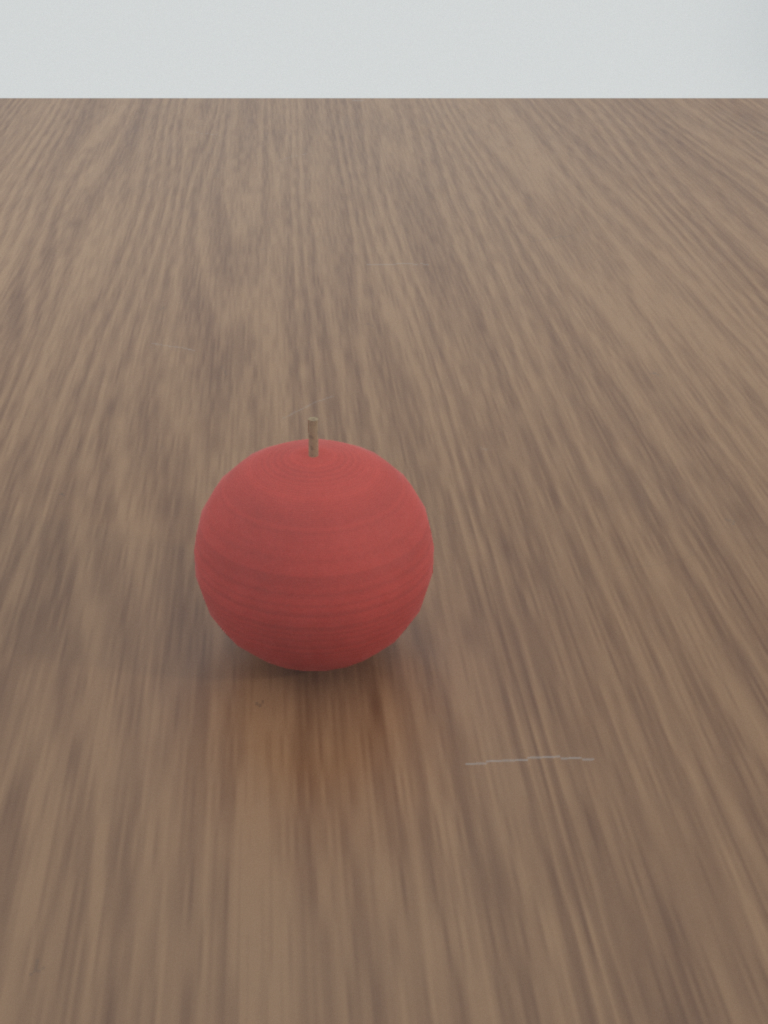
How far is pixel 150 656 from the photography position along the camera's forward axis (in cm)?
36.0

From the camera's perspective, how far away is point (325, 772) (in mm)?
319

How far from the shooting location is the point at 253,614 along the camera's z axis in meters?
0.328

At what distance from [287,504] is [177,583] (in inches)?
3.17

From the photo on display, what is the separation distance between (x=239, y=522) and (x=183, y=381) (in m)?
0.207

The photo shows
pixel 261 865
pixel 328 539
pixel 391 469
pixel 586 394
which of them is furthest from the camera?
pixel 586 394

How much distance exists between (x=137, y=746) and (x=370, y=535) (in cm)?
7.7

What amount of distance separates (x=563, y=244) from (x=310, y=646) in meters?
0.409

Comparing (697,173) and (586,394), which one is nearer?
(586,394)

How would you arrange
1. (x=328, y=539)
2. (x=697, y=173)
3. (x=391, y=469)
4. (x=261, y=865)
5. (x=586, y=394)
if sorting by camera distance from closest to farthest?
(x=261, y=865), (x=328, y=539), (x=391, y=469), (x=586, y=394), (x=697, y=173)

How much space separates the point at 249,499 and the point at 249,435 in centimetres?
15.5

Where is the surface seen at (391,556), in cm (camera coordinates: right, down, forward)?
(0.2, 1.1, 32.8)

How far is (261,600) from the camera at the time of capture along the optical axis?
1.065ft

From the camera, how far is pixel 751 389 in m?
0.525

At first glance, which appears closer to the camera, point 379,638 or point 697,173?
point 379,638

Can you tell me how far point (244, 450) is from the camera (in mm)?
470

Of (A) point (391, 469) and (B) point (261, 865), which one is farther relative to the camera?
(A) point (391, 469)

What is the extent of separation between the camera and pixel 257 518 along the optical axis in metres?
0.325

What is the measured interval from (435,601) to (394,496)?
60 mm

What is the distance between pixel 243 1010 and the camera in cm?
25.7

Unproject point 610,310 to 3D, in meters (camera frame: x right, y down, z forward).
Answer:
(0.102, -0.091, 0.600)

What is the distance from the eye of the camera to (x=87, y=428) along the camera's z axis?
484 mm

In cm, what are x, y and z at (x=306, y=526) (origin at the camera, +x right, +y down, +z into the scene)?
(-1.9, 0.4, 32.2)
